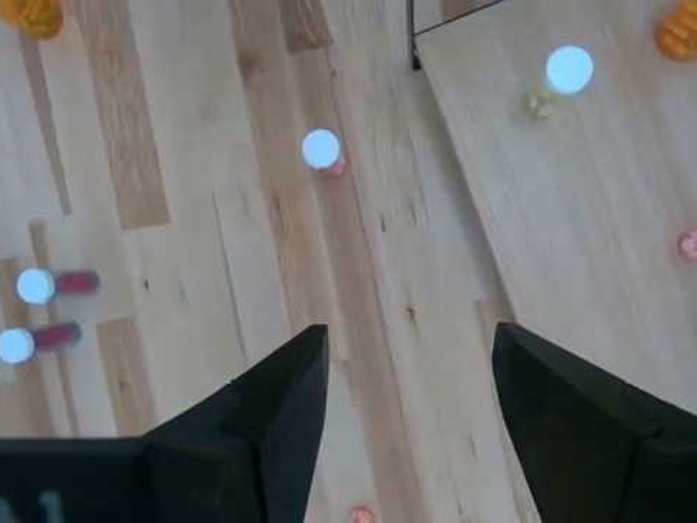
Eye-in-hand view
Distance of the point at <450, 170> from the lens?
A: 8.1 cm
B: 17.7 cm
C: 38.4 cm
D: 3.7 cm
C

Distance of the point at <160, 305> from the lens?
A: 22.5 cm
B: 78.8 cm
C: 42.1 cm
C

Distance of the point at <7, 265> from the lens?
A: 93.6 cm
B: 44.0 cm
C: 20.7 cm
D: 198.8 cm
B

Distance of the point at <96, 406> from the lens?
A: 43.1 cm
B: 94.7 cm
A

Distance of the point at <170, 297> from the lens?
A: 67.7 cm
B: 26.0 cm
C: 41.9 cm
C

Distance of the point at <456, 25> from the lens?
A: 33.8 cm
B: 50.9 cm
A

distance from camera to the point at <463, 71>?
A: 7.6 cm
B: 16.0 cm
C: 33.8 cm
C

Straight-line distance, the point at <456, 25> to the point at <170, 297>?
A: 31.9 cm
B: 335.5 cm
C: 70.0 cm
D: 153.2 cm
A

